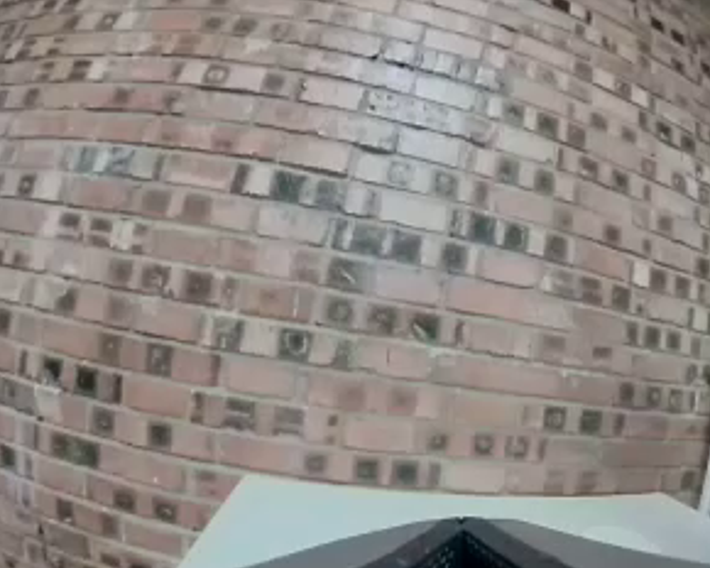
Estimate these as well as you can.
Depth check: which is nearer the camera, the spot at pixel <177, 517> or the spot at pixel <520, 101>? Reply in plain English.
Measured from the camera, the closer of the spot at pixel <177, 517> and the spot at pixel <520, 101> is the spot at pixel <177, 517>.
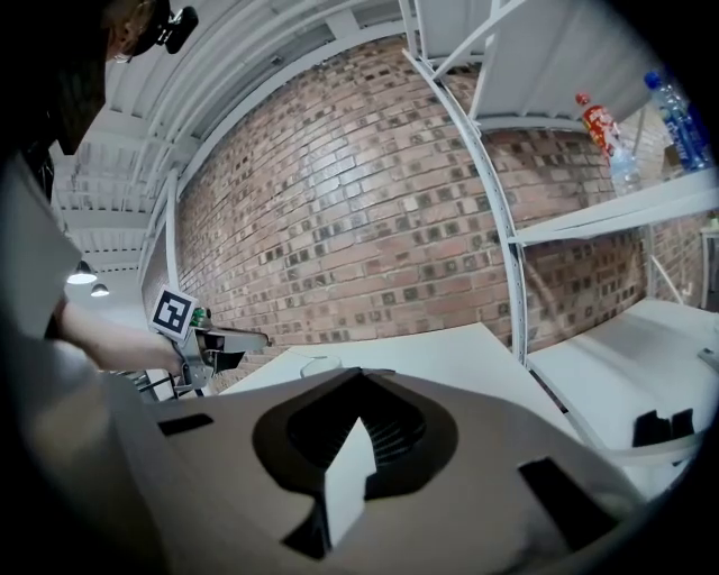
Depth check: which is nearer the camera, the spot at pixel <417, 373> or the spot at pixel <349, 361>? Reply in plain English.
Measured from the camera, the closer of the spot at pixel <417, 373> and the spot at pixel <349, 361> is the spot at pixel <417, 373>.
